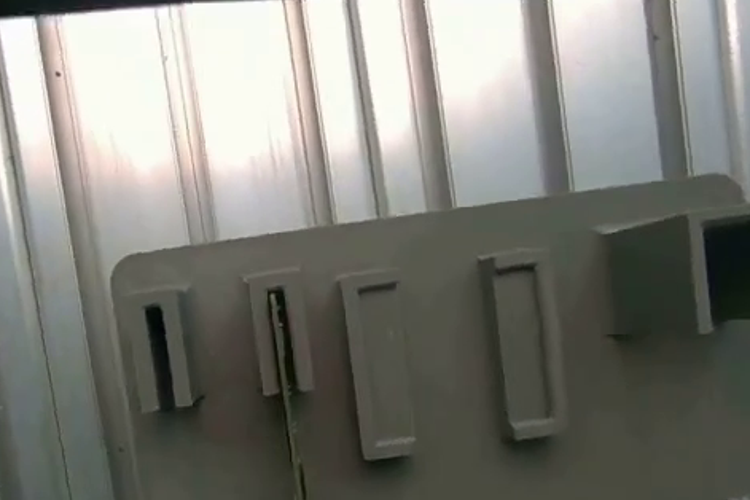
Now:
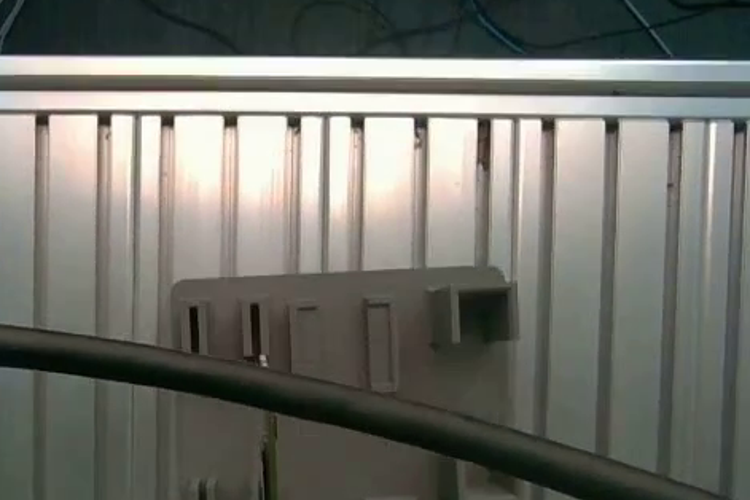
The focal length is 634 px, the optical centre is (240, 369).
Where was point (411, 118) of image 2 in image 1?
out of view
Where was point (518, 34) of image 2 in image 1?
out of view
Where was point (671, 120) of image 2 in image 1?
out of view
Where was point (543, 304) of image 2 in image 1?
out of view
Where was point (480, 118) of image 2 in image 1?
out of view
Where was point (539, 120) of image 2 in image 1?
out of view
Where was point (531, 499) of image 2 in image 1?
out of view
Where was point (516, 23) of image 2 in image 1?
out of view
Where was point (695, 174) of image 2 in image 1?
out of view
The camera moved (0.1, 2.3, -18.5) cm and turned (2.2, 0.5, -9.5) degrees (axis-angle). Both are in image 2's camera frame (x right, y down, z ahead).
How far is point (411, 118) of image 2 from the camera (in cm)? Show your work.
Same point in image 1: out of view, so can't triangulate
Estimated depth: about 39.3 cm
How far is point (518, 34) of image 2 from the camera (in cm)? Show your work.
Same point in image 1: out of view, so can't triangulate
Estimated depth: about 123.3 cm
